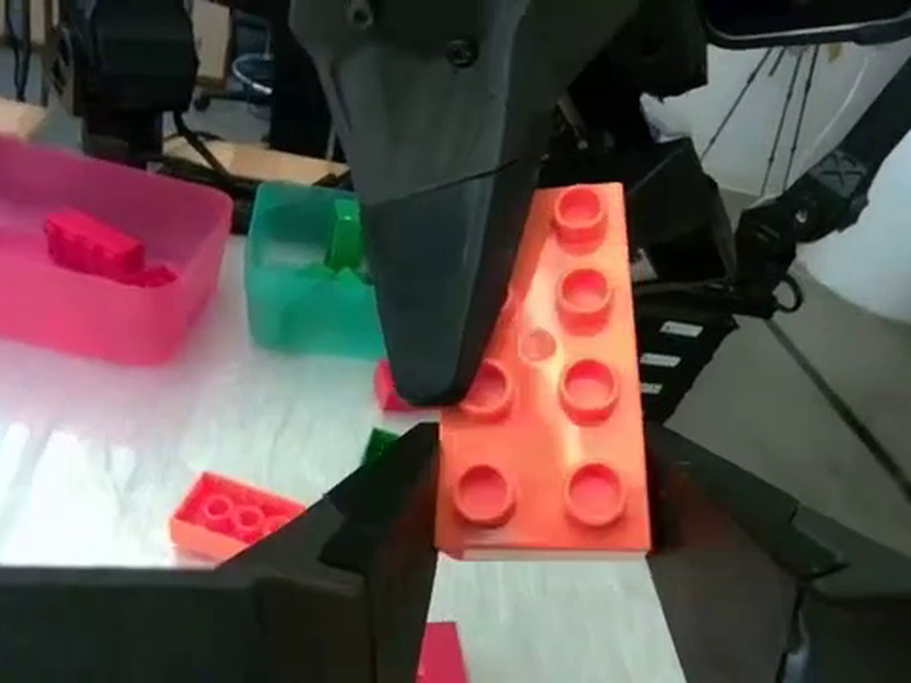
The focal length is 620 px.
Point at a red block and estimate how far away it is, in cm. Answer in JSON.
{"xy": [92, 249], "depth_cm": 41.2}
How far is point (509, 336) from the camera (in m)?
0.102
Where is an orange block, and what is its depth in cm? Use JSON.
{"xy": [543, 465], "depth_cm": 9.4}
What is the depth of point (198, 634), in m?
0.037
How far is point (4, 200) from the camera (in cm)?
43.7
